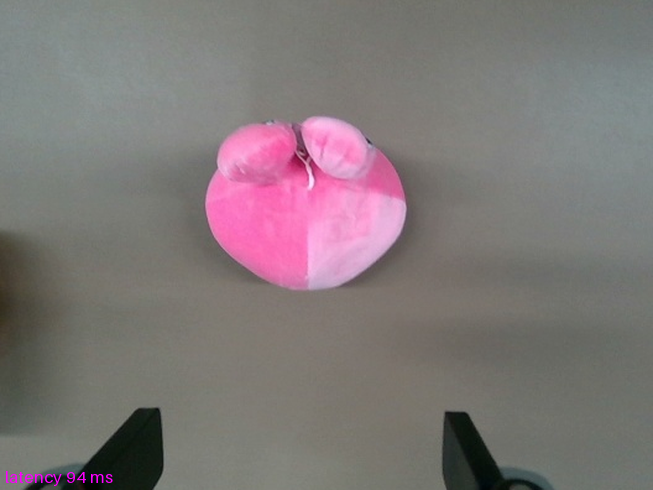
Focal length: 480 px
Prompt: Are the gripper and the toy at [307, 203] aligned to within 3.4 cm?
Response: No

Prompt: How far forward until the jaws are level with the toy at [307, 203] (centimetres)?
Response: 21.6

